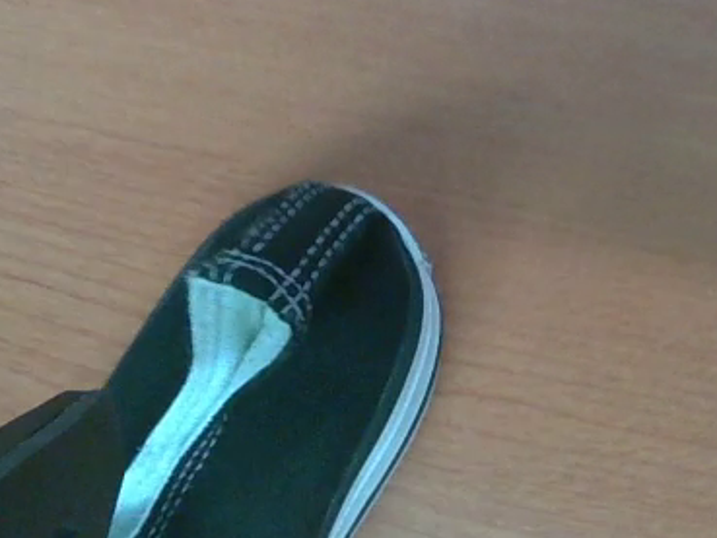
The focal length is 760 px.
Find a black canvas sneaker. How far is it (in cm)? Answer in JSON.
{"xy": [271, 389], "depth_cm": 15.0}
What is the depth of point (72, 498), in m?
0.082
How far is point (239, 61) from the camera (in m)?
0.212
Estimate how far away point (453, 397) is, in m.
0.184
